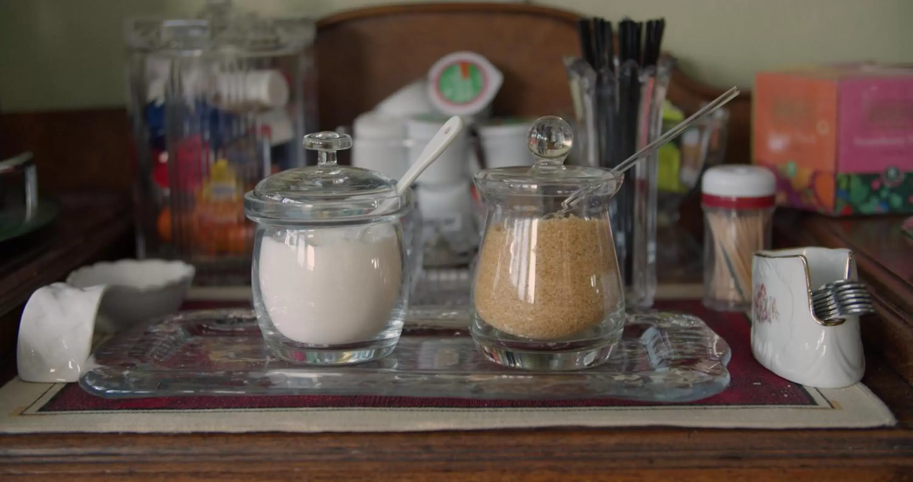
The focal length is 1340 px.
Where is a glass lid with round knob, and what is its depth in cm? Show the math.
Location: (326, 190)
Edges: (244, 196), (408, 194)
Apparent span = √((408 − 244)² + (196 − 194)²) = 164 px
Real span ≈ 8.8 cm
Distance = focal length × real span ÷ apparent span = 1340 × 8.8 ÷ 164 = 71.9 cm
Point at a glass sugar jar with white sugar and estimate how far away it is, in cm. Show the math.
Location: (330, 260)
Edges: (324, 132), (335, 362)
Apparent span = √((335 − 324)² + (362 − 132)²) = 230 px
Real span ≈ 12.4 cm
Distance = focal length × real span ÷ apparent span = 1340 × 12.4 ÷ 230 = 72.2 cm
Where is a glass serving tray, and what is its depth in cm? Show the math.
Location: (408, 368)
Edges: (98, 363), (723, 363)
Apparent span = 723 − 98 = 625 px
Real span ≈ 33.7 cm
Distance = focal length × real span ÷ apparent span = 1340 × 33.7 ÷ 625 = 72.3 cm
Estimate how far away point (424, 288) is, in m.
0.898
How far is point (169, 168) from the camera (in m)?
0.952
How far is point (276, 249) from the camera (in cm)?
72.1
